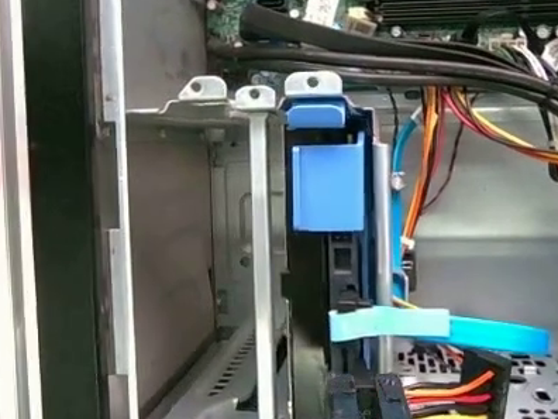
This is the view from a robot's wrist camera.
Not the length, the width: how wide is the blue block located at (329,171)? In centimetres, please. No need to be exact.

The blue block located at (329,171): about 2 centimeters.

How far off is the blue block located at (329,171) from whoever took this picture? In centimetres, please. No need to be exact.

Looks like 17 centimeters.

